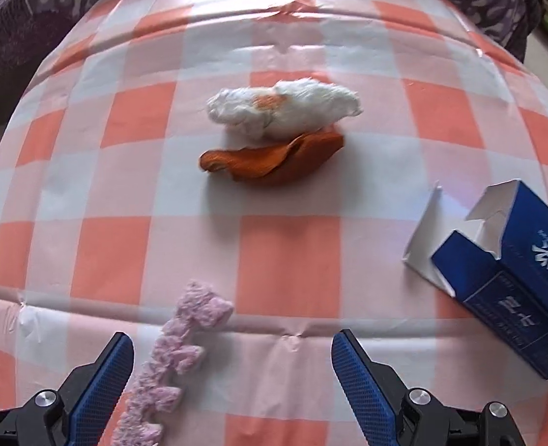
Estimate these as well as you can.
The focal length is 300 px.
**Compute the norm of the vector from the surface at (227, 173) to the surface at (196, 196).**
About 2.4cm apart.

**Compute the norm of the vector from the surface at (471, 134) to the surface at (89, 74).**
About 32.7cm apart.

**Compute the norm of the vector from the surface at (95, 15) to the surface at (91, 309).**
About 37.3cm apart.

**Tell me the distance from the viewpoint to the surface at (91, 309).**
Maybe 16.0cm.

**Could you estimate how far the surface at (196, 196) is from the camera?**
Somewhere near 17.9cm.

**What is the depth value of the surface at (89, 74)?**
Estimated at 22.7cm.

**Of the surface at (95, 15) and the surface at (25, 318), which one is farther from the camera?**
The surface at (95, 15) is further.

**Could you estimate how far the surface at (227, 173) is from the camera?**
Looks like 18.2cm.

